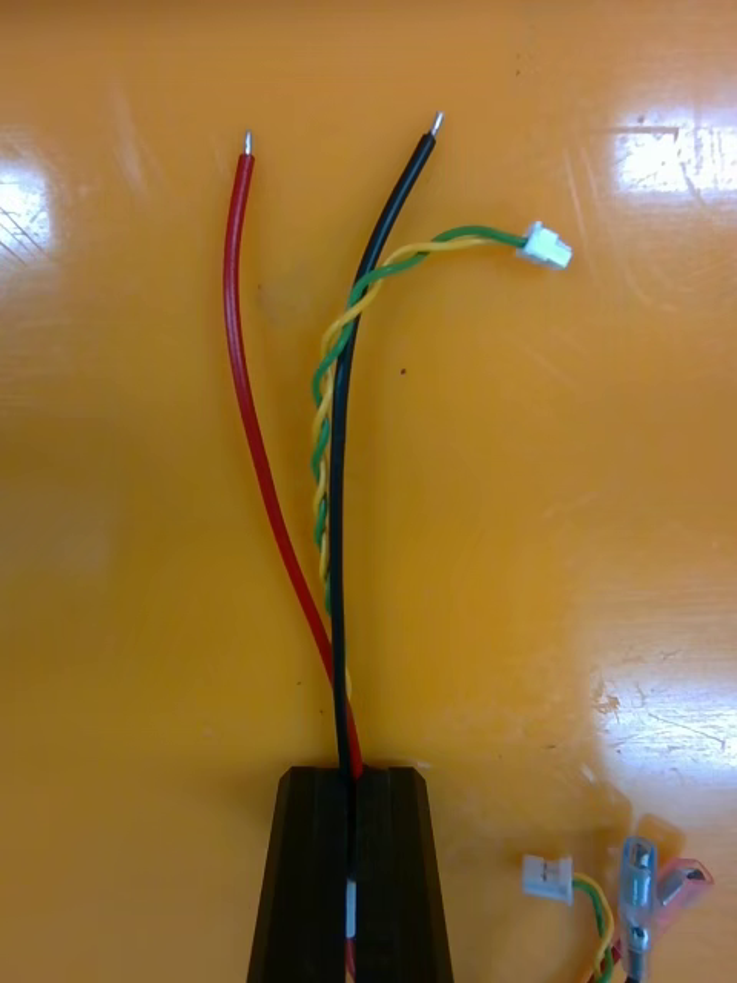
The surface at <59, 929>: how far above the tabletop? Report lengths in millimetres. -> Its height is 0 millimetres.
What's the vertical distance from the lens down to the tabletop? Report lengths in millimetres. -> The camera is at 84 millimetres.
